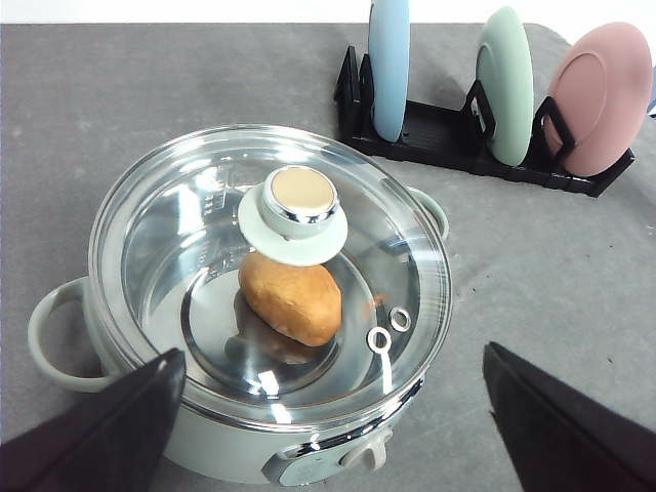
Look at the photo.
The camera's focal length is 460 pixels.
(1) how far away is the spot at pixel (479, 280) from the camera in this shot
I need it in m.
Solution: 0.545 metres
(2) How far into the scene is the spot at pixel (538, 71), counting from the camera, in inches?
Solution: 35.9 inches
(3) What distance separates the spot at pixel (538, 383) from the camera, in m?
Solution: 0.102 metres
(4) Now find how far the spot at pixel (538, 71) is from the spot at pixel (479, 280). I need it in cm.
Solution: 57.3 centimetres
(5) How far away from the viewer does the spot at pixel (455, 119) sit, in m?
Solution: 0.722 metres
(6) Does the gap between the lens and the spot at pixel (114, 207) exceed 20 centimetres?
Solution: yes
